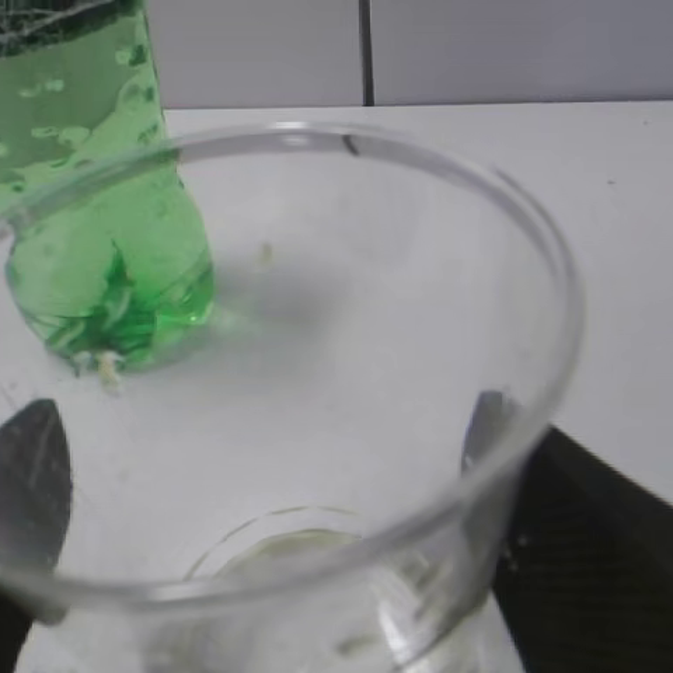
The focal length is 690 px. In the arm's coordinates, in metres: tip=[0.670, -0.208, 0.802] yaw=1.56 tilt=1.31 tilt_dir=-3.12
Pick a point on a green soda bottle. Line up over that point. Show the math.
Green soda bottle: pixel (37, 90)
Where the gripper would land: (283, 569)
Offset right in the image ~ -0.045 m
Offset up in the image ~ 0.069 m
Image right, in the arm's axes = (cos(yaw), sin(yaw)) = (cos(1.56), sin(1.56)) = (0.011, 1.000)
Image up, in the arm's axes = (-sin(yaw), cos(yaw)) = (-1.000, 0.011)
Move = offset right * image right + offset up * image up = -0.045 * (0.011, 1.000) + 0.069 * (-1.000, 0.011) = (-0.069, -0.044) m
New position = tip + move = (0.670, -0.208) + (-0.069, -0.044) = (0.601, -0.252) m
Length of the move = sqrt((-0.069)**2 + (-0.044)**2) = 0.082 m
Already lined up (within 0.02 m)? 0.082 >= 0.02, so no
